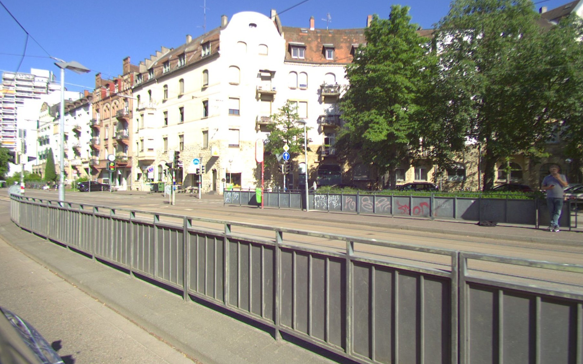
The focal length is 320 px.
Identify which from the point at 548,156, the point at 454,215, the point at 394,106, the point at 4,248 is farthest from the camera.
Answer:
the point at 548,156

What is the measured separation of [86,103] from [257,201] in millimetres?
60558

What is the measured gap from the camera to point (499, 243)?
314 inches

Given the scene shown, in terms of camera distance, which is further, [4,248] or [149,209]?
[149,209]

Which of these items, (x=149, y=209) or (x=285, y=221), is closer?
(x=285, y=221)

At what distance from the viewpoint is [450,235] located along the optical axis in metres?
9.01

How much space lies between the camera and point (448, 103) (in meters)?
20.3

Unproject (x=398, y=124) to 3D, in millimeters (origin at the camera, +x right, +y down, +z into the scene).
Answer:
(6928, -3639, 20784)

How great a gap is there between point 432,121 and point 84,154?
2488 inches

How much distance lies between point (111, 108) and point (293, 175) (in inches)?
1428

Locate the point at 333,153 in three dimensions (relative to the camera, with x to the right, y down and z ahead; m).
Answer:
(4.93, -3.29, 37.89)

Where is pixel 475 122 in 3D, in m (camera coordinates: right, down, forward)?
(10.49, -3.29, 18.46)

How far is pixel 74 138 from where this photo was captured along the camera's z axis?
65259 millimetres

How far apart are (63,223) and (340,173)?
35993 millimetres

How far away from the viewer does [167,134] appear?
41.6m

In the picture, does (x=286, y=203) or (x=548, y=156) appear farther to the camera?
(x=548, y=156)

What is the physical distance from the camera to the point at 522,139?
65.3ft

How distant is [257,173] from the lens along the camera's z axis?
1418 inches

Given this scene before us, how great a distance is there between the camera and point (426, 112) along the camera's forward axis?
2069 cm

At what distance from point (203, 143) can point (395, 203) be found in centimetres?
2900

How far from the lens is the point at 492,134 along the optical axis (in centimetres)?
2172

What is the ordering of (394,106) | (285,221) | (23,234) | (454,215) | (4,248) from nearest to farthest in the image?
(4,248) → (23,234) → (454,215) → (285,221) → (394,106)

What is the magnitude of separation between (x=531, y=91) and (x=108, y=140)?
187 feet
